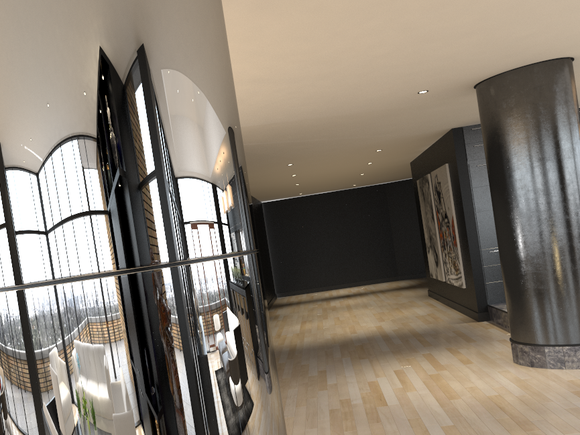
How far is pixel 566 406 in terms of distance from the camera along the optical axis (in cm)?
434

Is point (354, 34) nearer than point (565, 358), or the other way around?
point (354, 34)

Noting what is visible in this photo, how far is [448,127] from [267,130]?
304 centimetres

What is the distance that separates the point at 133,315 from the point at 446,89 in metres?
5.49

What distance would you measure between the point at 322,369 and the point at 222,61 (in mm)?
5934

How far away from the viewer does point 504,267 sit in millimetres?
5776

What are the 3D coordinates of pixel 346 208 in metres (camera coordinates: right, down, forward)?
(1.59, -0.25, 16.66)

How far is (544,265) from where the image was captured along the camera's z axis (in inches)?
213

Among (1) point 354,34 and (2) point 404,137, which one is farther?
(2) point 404,137

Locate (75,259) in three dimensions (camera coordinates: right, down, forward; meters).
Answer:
(-0.32, 0.06, 0.87)

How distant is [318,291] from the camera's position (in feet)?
54.4

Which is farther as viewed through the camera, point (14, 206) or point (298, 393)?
point (298, 393)

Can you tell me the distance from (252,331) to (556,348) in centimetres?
505

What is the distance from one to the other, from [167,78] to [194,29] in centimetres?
13

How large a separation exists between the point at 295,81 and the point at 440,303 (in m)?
7.12

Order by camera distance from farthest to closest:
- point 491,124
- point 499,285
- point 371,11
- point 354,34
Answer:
1. point 499,285
2. point 491,124
3. point 354,34
4. point 371,11

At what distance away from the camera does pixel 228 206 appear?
41.2 inches

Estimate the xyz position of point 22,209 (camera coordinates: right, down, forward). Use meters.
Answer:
(-0.41, -0.01, 0.89)

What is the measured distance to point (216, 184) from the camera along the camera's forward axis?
3.34 feet

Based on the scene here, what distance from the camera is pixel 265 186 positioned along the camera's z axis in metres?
12.5

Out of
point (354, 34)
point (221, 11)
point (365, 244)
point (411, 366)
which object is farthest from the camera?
point (365, 244)

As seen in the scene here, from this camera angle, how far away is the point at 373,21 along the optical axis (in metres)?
3.68

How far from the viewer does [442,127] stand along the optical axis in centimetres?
826
